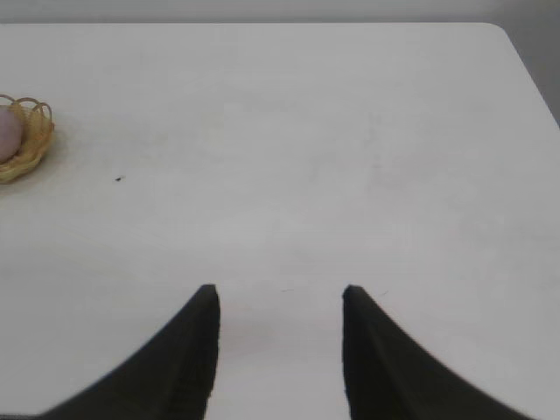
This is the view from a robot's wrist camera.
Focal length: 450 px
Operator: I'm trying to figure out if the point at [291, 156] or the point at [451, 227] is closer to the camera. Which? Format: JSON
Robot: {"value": "point at [451, 227]"}
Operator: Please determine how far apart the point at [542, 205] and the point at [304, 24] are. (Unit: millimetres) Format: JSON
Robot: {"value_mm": 399}
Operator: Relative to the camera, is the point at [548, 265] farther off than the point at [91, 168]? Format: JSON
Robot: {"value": false}
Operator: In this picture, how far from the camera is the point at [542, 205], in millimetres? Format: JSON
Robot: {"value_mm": 414}
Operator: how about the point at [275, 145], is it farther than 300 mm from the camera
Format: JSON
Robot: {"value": true}
